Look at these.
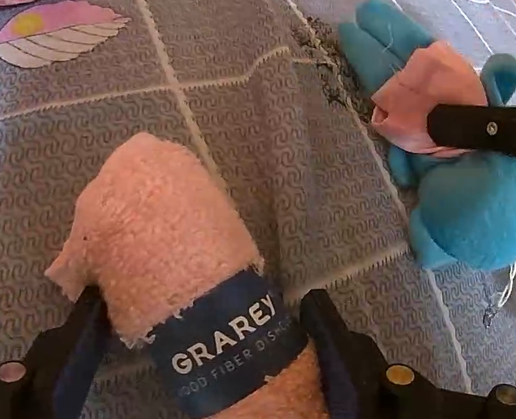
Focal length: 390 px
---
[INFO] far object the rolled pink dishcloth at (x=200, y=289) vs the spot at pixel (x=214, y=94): The spot at pixel (x=214, y=94)
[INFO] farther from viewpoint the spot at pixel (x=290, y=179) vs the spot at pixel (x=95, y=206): The spot at pixel (x=290, y=179)
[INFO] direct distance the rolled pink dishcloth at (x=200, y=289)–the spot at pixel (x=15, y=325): 66 millimeters
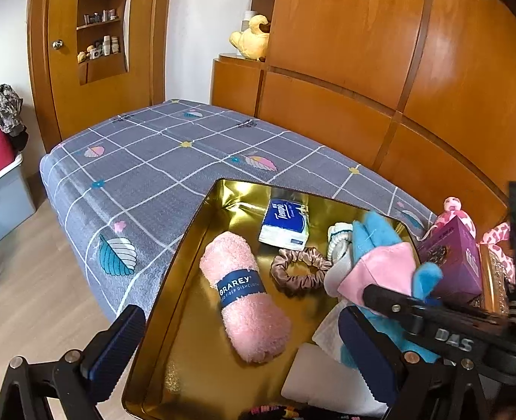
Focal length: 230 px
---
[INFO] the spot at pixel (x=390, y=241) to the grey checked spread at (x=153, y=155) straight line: 431 millimeters
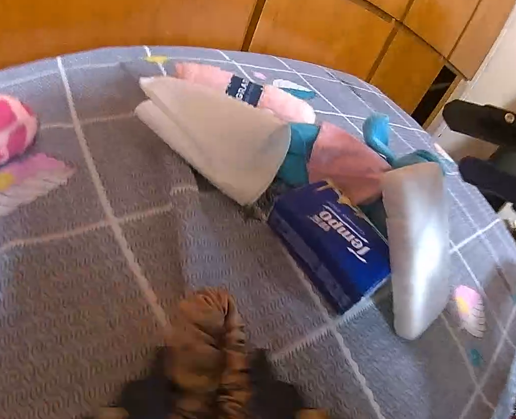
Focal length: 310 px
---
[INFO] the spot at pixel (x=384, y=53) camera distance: 658 millimeters
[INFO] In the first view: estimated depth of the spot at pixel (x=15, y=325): 107 millimeters
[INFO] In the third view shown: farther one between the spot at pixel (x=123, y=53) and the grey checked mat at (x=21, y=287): The spot at pixel (x=123, y=53)
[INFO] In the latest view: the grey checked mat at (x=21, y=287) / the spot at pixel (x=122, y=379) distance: 66 millimeters
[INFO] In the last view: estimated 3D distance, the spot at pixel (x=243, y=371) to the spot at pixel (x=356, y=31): 676 millimeters
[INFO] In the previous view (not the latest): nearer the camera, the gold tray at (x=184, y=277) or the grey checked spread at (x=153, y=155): The gold tray
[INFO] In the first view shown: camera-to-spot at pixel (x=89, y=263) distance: 106 millimeters
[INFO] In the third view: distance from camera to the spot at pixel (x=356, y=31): 558 millimeters
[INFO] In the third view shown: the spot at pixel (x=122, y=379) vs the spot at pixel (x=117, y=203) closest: The spot at pixel (x=122, y=379)
